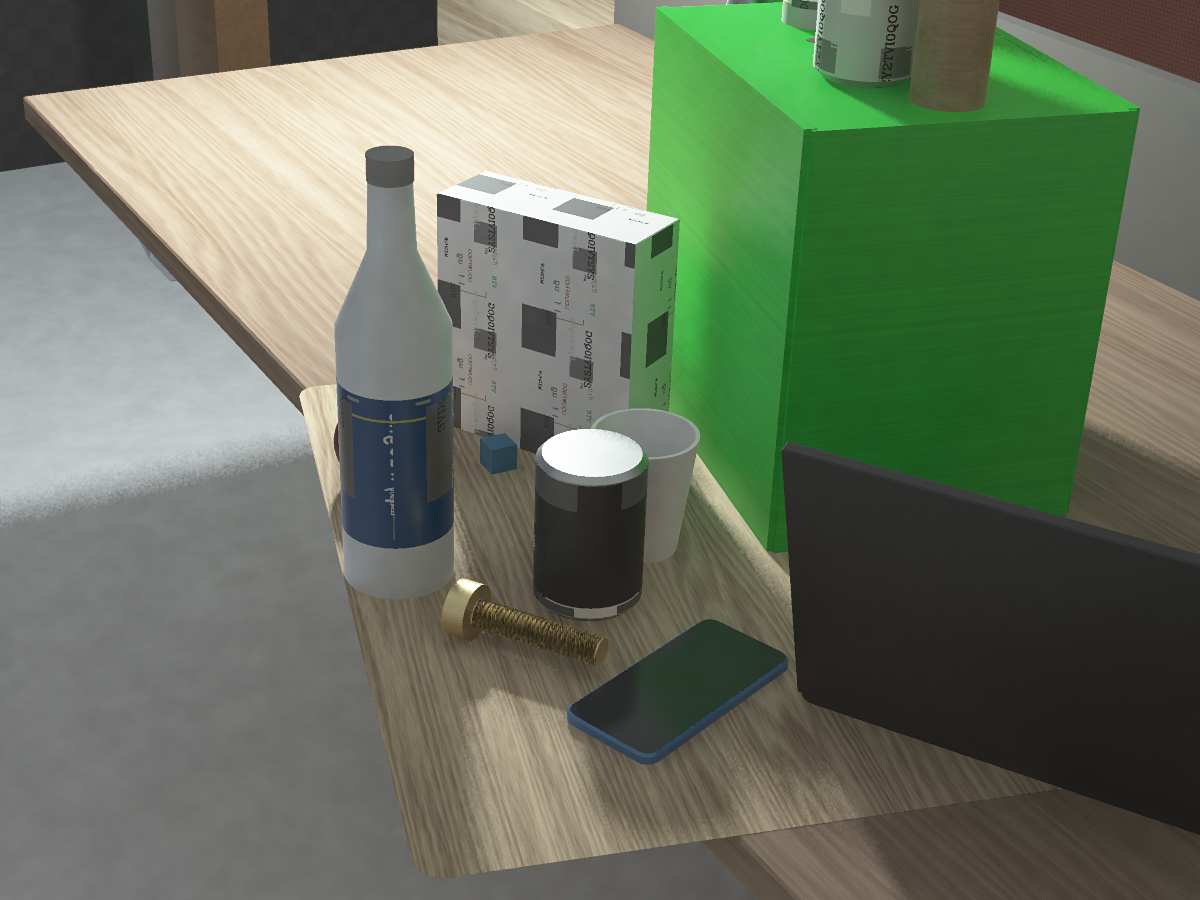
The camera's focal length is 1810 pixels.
At what distance from the camera does the box at 553,307 appear in m?
Answer:
1.35 m
how far away is point 836,383 from the camera in this shot
Report lengths in m.
Answer:
1.24 m
Report the depth value at the phone at 677,691. Report lengths in m.
Answer:
1.13 m
What depth would a depth sensor at the camera report for the bottle at 395,401 in m?
Answer:
1.15 m
What's the camera's distance to the can at 589,524 in m?
Answer:
1.17 m
Quick one: depth of point 484,201 in m?
Answer:
1.35 m
